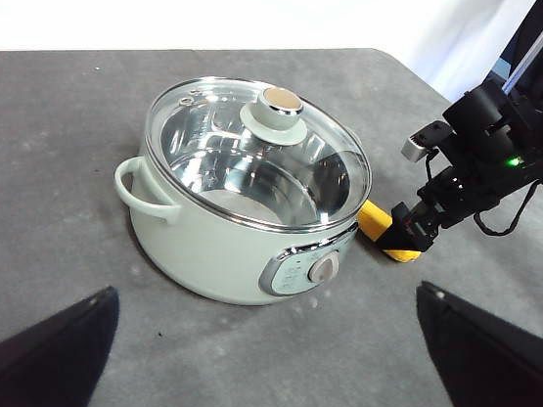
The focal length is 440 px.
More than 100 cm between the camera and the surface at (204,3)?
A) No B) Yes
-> A
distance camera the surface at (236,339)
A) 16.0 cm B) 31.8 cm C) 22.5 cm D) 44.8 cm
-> D
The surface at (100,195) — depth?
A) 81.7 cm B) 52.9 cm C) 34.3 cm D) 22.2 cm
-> B
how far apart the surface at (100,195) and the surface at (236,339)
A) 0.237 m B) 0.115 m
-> A
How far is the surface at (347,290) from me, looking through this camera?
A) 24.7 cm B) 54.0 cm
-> B
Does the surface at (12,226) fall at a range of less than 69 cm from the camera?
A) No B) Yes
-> B
